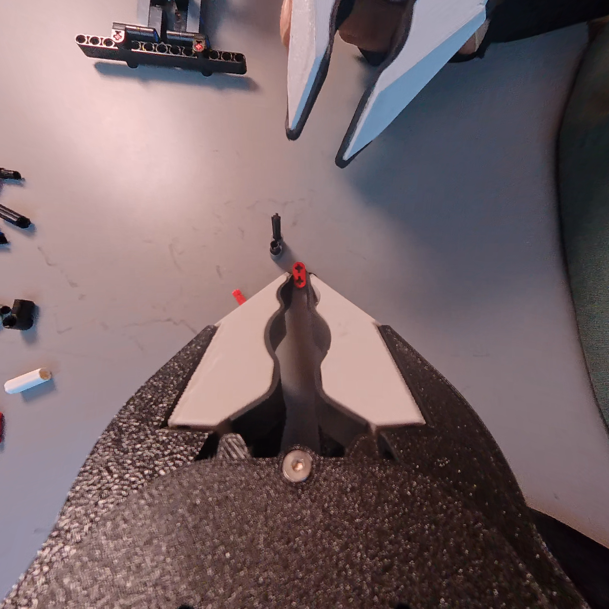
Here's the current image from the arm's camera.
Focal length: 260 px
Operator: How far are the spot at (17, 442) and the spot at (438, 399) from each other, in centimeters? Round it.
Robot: 20 cm
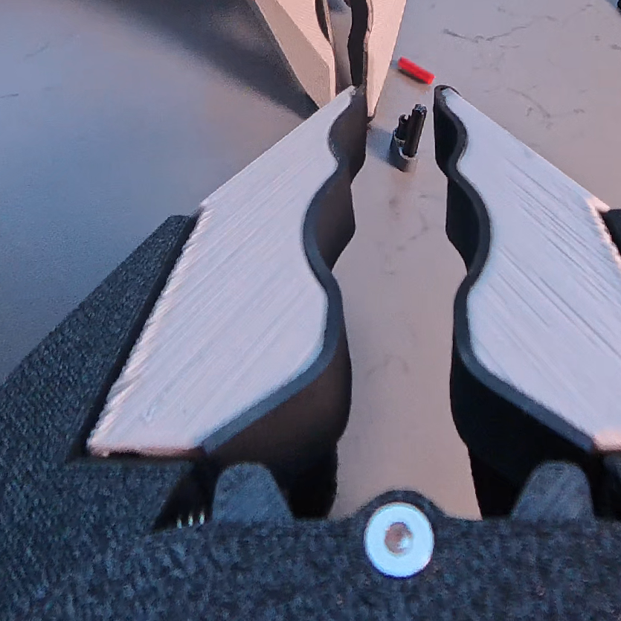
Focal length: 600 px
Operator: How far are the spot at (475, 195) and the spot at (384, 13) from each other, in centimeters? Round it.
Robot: 12 cm
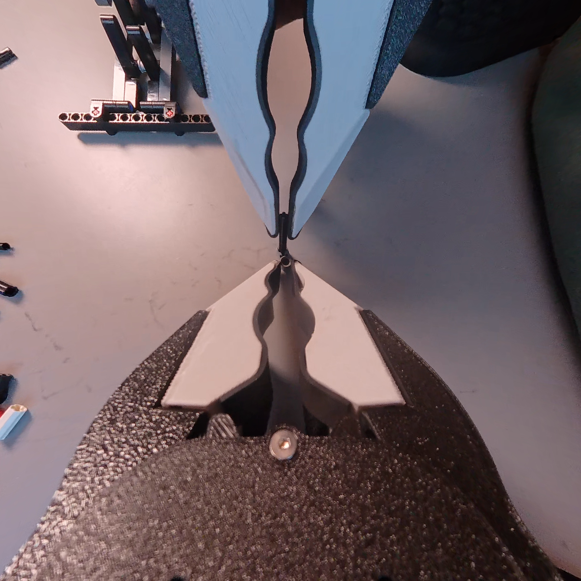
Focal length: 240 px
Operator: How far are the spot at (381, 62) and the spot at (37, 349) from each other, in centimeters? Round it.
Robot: 22 cm
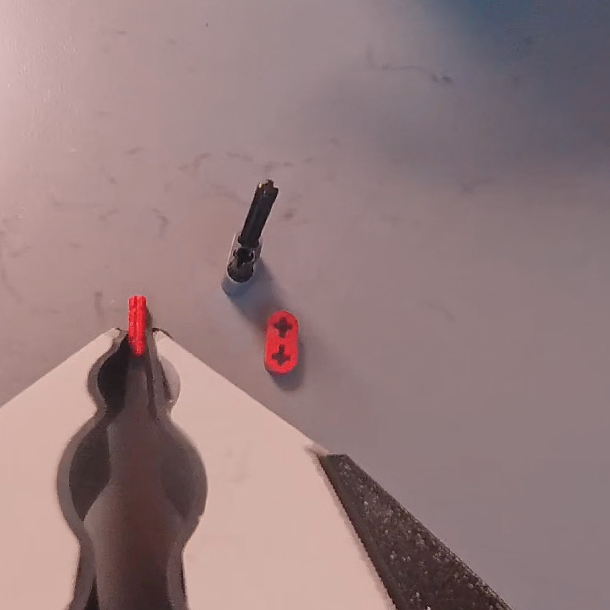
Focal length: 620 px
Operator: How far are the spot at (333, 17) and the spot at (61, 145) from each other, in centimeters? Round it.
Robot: 9 cm
